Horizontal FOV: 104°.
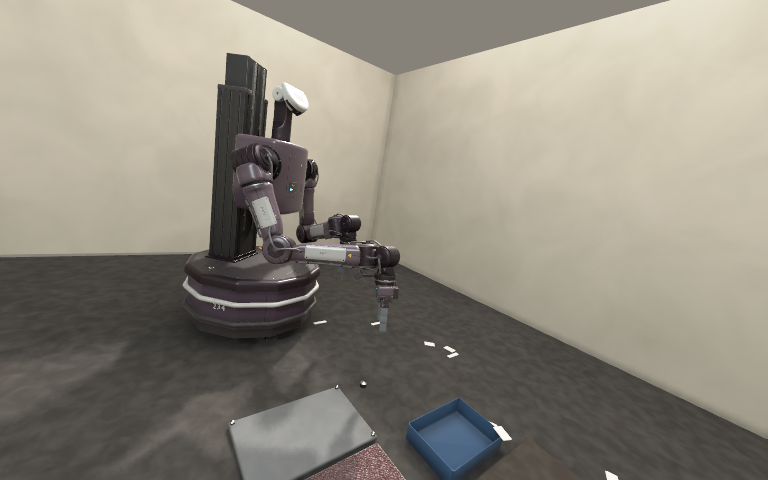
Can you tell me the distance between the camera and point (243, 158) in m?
0.93

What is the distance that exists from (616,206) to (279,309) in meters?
1.56

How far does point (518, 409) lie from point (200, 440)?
0.94 meters

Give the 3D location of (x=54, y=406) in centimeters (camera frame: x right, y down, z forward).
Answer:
(-81.7, 41.3, 74.7)

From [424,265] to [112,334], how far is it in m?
1.84

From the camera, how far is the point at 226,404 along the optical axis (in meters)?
0.84

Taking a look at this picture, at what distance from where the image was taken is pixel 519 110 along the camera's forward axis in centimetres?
178.1

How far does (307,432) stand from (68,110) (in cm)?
200.8

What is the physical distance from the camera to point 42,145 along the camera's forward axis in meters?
1.53

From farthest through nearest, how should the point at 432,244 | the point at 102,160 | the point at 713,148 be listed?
the point at 432,244 → the point at 102,160 → the point at 713,148

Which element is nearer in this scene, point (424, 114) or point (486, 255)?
point (486, 255)

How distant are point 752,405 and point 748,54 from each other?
1278mm

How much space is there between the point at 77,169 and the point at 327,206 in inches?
59.64

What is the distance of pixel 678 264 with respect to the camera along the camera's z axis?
1244mm

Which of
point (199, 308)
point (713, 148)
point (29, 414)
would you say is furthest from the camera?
point (713, 148)

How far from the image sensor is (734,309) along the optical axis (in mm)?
1125

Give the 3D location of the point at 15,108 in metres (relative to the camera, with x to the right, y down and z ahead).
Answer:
(-1.778, -0.635, 1.455)

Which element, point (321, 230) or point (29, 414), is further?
point (321, 230)

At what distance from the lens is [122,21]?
62.86 inches

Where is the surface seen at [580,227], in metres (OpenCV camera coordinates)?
(0.995, -0.063, 1.526)

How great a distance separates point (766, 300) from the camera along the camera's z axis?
1067mm

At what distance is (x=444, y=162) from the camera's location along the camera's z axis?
2226 millimetres

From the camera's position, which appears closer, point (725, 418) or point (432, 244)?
point (725, 418)
